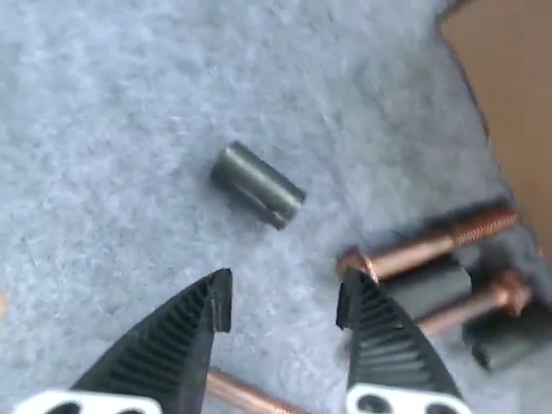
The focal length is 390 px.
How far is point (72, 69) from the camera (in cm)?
15.0
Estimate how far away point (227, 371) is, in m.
0.165
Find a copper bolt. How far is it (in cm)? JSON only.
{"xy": [243, 392], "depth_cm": 16.1}
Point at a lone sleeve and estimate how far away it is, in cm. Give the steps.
Location: (256, 186)
Edges: (217, 156), (295, 214)
Size in the image = sqrt((295 - 217)^2 + (214 - 156)^2) = 97 px
Actual size ≈ 3.5 cm
Depth = focal length * actual size / size in the image = 390 * 3.5 / 97 = 14.1 cm
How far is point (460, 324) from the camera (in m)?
0.168
